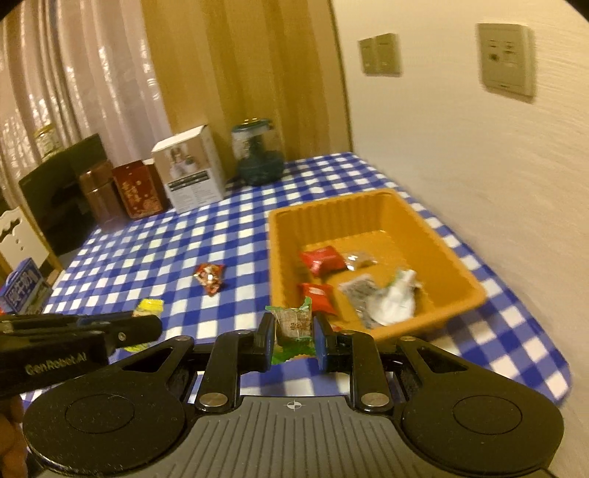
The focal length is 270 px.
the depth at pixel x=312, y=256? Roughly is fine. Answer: Approximately 38 centimetres.
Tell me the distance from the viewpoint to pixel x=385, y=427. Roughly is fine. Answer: Approximately 5 centimetres.
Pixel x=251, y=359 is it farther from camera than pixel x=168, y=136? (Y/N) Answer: N.
